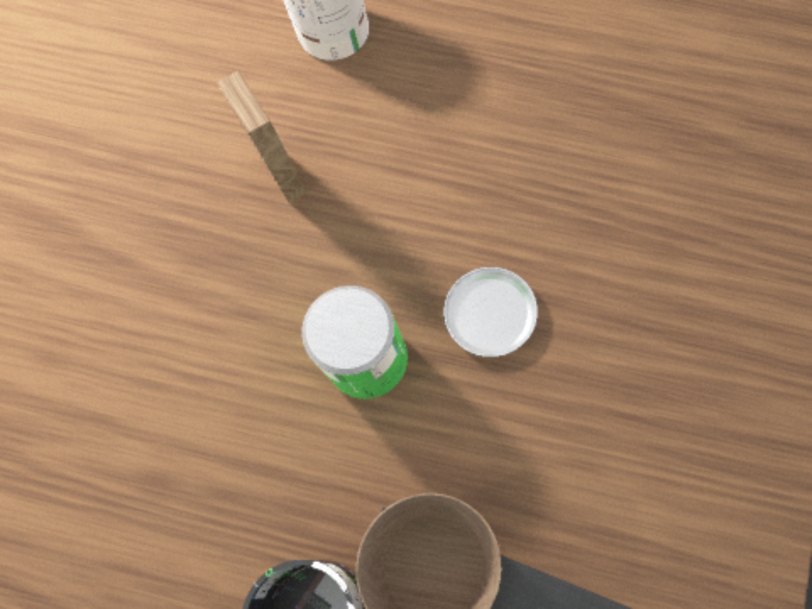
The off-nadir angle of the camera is 18 deg.
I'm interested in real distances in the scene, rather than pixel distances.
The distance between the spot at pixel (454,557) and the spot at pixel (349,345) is 21 cm.
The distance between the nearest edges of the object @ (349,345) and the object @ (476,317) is 4 cm.
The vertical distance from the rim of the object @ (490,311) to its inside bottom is 1 cm.
